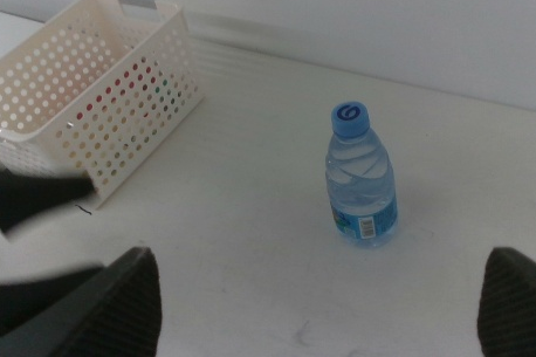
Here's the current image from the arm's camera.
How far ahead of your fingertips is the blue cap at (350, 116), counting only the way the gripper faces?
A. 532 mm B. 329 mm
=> B. 329 mm
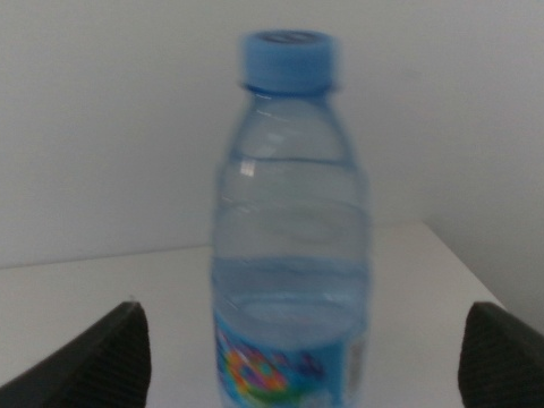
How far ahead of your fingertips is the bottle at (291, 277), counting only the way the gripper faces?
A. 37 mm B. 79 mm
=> B. 79 mm
